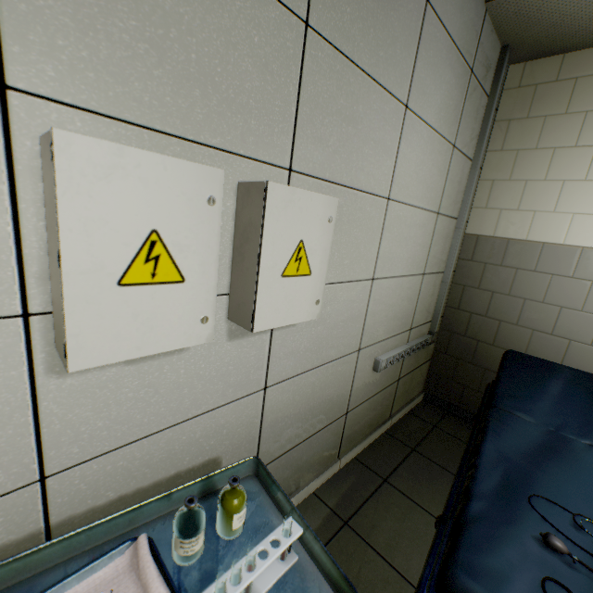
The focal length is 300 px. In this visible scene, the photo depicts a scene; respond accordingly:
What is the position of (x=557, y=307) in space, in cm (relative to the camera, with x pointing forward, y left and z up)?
(250, -220, -9)

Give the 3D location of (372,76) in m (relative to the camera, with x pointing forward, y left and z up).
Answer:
(1.37, -0.35, 1.02)

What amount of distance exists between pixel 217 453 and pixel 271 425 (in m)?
0.32

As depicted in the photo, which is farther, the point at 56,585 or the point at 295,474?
the point at 295,474

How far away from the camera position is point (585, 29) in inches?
80.9

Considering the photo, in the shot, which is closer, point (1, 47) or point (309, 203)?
point (1, 47)

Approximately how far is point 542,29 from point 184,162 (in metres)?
2.91

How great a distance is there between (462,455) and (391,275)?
3.69 ft

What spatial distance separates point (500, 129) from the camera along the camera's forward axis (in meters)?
2.66

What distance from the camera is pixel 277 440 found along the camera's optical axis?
5.25ft

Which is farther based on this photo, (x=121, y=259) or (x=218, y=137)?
(x=218, y=137)

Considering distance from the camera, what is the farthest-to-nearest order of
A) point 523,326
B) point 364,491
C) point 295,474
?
point 523,326
point 364,491
point 295,474

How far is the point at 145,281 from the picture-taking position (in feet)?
2.41

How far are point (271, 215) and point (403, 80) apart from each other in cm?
123

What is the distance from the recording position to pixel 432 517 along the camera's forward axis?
1946 mm

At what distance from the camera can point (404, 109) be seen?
1627 mm

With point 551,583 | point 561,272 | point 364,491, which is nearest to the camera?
point 551,583

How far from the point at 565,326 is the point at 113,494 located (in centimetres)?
324

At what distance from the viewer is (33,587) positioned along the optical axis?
2.33 feet

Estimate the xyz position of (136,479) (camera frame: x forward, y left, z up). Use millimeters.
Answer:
(1053, 567, -650)

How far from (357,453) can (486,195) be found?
2589 mm

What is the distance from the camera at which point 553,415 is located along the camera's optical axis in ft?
5.70

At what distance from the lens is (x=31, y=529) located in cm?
85
